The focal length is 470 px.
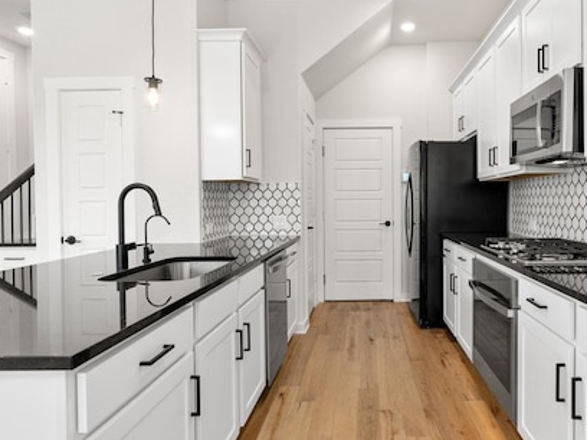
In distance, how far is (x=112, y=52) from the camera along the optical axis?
12.3 feet

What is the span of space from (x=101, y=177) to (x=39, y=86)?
814 millimetres

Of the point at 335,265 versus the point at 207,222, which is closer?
the point at 207,222

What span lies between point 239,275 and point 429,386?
1.60 meters

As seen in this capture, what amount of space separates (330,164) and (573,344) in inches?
163

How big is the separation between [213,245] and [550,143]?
232 centimetres

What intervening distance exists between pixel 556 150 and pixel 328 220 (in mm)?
3587

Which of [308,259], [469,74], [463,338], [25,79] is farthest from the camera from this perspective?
[25,79]

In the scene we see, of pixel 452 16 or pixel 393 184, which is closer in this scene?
pixel 452 16

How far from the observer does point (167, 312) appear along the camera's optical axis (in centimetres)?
144

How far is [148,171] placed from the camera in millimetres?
3733

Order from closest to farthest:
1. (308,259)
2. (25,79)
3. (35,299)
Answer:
(35,299) → (308,259) → (25,79)

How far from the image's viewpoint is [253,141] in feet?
12.9

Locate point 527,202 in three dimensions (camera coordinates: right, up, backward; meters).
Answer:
(1.90, 0.14, -3.60)

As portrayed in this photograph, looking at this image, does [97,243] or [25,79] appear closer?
[97,243]

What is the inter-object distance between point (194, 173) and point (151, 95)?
83cm

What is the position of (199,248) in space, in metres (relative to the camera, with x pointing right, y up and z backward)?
(-0.62, -0.19, -3.28)

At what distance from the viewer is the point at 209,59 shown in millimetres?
3672

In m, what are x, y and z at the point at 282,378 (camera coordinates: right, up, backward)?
(-0.06, -1.10, -3.32)

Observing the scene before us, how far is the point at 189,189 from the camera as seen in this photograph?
3.70 metres

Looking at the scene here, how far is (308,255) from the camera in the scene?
4.75 m

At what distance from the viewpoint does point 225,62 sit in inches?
144

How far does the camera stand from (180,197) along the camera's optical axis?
3708 millimetres
